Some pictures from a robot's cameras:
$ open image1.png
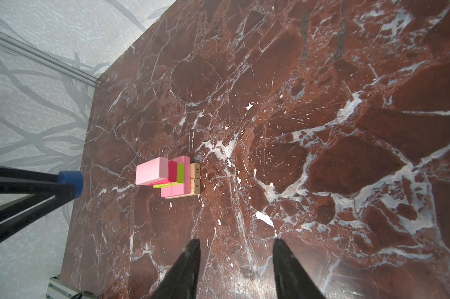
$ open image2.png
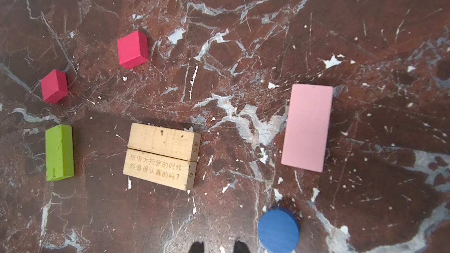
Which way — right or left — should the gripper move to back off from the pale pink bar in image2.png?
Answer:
left
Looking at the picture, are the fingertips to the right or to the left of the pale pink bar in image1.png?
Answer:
right
